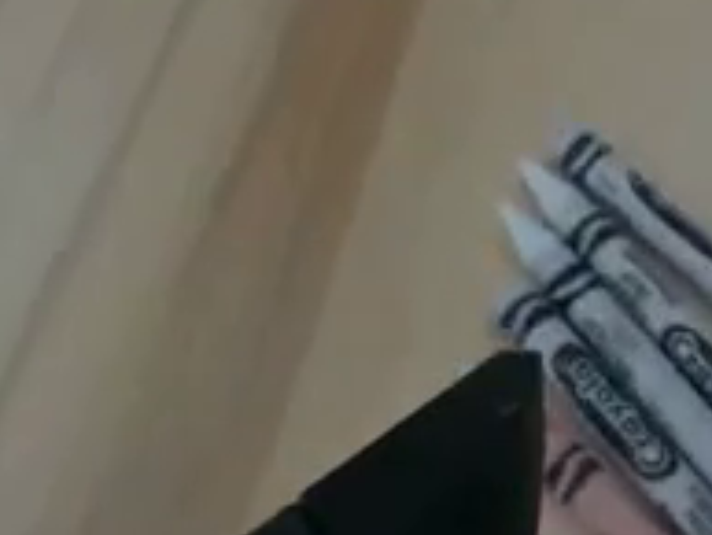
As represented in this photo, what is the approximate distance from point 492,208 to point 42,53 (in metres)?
0.103

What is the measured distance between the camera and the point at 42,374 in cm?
23.1

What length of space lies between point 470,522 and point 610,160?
0.503 feet

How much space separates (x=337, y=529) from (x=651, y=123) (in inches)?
6.71

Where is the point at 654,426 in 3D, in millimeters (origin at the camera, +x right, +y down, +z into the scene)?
(50, 27, 195)

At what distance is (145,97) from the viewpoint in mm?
256

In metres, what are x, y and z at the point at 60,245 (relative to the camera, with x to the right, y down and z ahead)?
(-0.053, -0.005, 0.243)

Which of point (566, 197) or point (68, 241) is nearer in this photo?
point (566, 197)

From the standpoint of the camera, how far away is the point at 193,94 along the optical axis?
25.4 centimetres

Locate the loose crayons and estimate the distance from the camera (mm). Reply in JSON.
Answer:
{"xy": [688, 363], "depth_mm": 198}

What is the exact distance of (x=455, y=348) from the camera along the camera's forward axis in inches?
8.48

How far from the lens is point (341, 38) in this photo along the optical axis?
253 mm

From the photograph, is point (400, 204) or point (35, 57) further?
point (35, 57)

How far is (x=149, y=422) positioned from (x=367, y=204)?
5.5cm

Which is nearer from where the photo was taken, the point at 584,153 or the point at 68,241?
the point at 584,153

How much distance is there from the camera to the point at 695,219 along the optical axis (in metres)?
0.216

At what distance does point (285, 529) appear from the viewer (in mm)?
75

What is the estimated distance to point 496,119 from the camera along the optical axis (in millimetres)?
236
